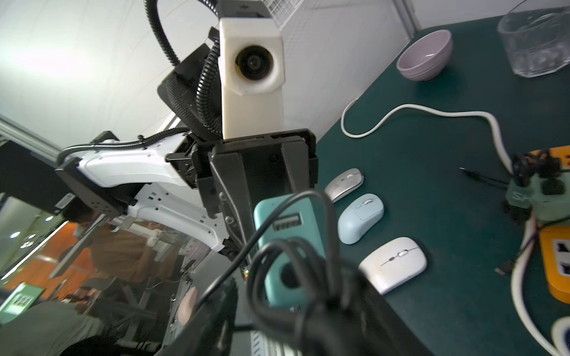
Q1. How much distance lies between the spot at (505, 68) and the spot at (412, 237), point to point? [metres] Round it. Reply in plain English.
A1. Best guess: 0.36 m.

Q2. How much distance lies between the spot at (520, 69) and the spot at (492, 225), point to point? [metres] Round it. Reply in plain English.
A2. Best guess: 0.27 m.

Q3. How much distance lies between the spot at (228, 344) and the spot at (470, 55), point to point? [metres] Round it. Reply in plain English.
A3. Best guess: 0.67 m.

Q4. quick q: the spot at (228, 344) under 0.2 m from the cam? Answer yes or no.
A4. Yes

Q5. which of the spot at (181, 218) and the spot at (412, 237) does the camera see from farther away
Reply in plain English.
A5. The spot at (181, 218) is deeper.

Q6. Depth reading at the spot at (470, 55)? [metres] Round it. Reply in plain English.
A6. Estimated at 0.47 m.

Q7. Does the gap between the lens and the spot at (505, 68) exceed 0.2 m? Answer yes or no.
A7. Yes

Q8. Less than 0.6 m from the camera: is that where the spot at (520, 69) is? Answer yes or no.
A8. Yes

